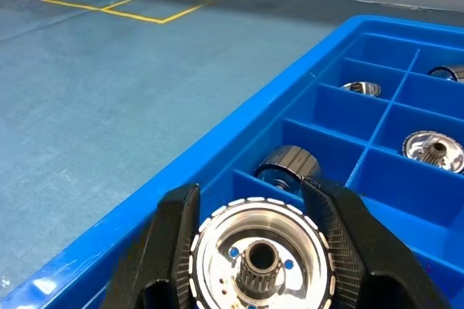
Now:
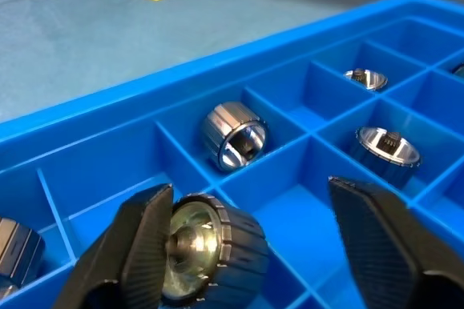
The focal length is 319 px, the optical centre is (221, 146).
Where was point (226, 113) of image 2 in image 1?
moved
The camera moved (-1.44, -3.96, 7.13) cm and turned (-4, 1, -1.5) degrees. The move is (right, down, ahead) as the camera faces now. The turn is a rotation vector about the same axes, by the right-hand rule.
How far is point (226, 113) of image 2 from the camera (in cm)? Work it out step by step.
Same point in image 1: it moved, so can't triangulate
Estimated depth: about 18.0 cm
